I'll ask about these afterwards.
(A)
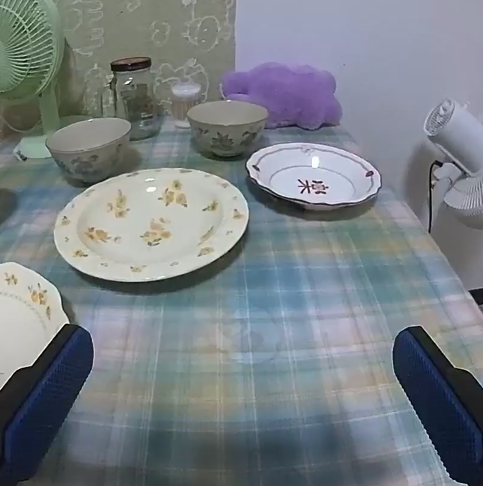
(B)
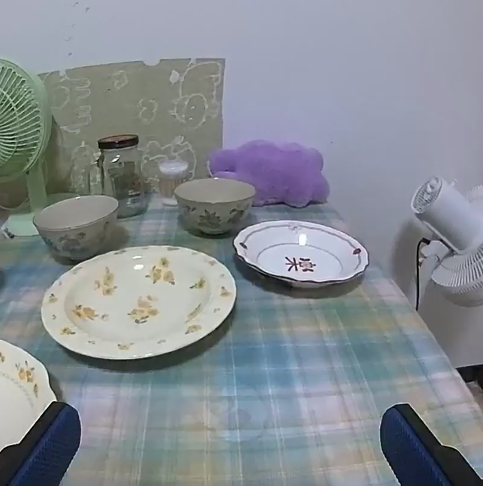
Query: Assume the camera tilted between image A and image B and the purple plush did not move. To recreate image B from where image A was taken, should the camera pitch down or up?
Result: Up
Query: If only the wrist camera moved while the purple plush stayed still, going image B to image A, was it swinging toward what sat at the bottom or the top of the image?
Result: The bottom
